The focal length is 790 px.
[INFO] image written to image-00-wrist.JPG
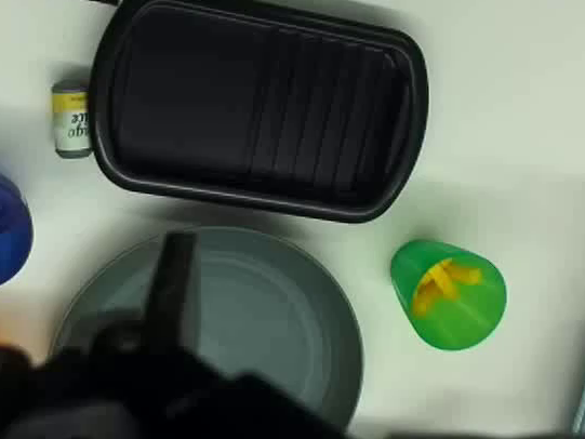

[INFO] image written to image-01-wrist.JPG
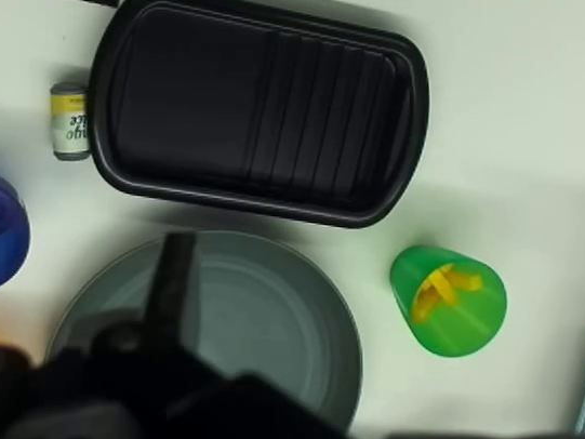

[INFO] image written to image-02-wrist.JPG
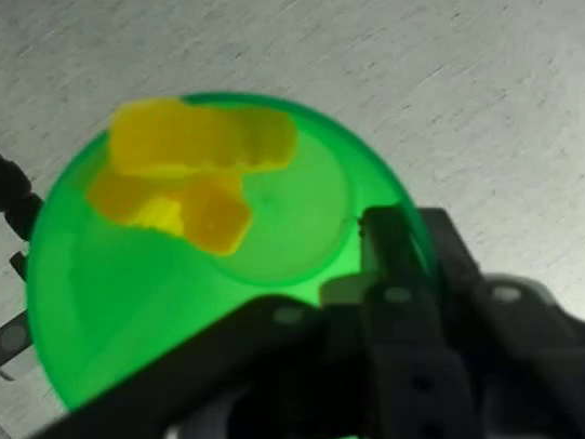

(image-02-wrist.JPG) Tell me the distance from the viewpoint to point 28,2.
99.8 cm
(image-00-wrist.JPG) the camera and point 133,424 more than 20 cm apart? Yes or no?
no
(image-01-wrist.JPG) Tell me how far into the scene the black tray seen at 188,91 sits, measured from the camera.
59.8 cm
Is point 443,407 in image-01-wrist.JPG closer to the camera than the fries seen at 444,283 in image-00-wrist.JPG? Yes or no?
no
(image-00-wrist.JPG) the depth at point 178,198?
59.9 cm
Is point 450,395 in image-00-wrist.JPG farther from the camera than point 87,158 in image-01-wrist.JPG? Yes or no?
yes
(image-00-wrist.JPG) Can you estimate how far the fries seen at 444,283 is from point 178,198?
21.4 cm
